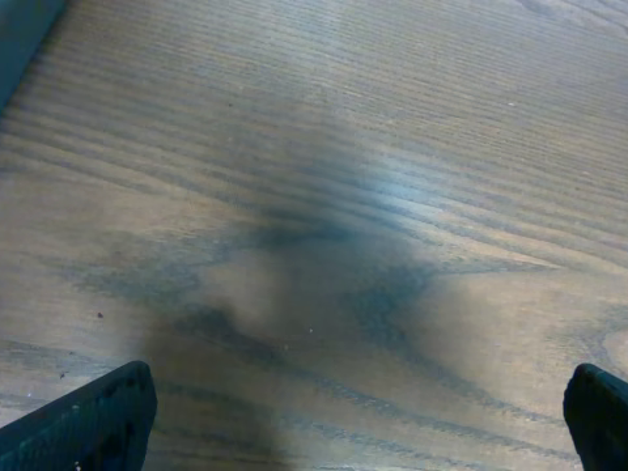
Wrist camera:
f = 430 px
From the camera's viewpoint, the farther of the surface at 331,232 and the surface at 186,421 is the surface at 331,232.
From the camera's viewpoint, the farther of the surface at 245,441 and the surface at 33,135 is the surface at 33,135.
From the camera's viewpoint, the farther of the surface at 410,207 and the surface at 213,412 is the surface at 410,207.
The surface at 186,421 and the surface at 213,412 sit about 1.0 cm from each other.
